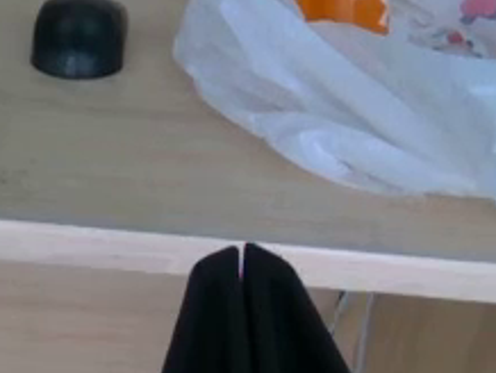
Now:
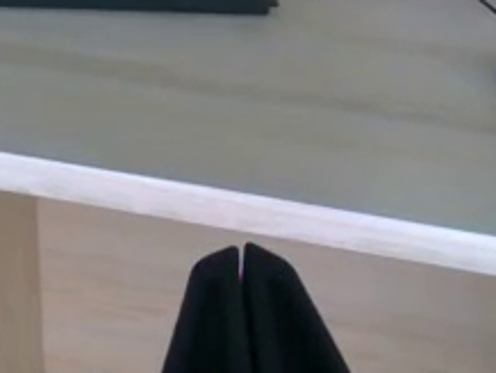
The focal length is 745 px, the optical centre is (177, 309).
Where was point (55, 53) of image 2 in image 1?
out of view
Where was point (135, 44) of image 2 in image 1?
out of view
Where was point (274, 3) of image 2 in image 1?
out of view
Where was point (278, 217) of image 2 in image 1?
out of view
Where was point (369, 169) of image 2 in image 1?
out of view
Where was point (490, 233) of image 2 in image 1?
out of view
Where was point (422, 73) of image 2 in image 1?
out of view
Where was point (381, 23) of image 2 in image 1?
out of view
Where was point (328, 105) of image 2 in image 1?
out of view
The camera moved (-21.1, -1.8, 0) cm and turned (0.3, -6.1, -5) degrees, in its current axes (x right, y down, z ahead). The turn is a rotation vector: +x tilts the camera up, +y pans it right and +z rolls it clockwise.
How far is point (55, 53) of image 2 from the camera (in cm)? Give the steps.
Same point in image 1: out of view, so can't triangulate
Depth ≈ 40.5 cm
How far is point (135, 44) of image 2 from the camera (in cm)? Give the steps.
Same point in image 1: out of view, so can't triangulate
Depth ≈ 42.1 cm
